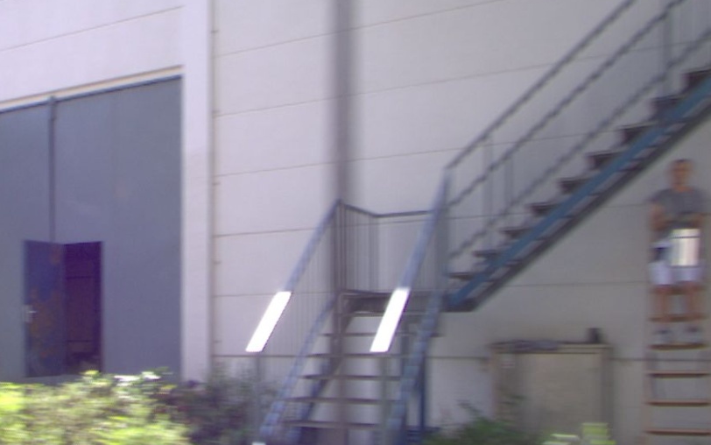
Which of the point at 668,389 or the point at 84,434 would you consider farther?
the point at 668,389

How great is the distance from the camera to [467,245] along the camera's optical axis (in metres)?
10.1

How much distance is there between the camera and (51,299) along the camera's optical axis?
11802mm

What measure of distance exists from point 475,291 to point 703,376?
7.02 ft

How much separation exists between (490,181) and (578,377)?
2.23 m

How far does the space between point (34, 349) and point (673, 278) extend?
25.7ft

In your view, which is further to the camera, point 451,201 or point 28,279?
point 28,279

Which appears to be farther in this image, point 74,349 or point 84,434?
point 74,349

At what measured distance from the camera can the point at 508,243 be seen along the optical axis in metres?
9.56

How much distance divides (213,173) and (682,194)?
5346mm

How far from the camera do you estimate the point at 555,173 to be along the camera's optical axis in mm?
8492

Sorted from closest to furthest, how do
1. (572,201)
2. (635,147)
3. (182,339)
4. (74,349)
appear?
1. (635,147)
2. (572,201)
3. (182,339)
4. (74,349)

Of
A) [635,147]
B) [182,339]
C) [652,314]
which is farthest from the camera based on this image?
[182,339]

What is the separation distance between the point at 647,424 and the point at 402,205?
11.1 feet

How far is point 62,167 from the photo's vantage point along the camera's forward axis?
1233 centimetres

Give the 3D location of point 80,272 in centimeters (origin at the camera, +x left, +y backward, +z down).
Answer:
(477, -1452, 78)

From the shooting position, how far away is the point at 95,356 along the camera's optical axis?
44.7 ft

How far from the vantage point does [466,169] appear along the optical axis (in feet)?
33.1

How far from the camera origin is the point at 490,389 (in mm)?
9924

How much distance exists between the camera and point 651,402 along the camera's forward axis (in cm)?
870

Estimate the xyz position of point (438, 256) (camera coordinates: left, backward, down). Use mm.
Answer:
(-731, -8358, 315)

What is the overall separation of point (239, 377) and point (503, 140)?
4.12m

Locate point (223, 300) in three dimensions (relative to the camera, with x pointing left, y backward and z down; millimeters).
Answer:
(1700, -11133, 954)
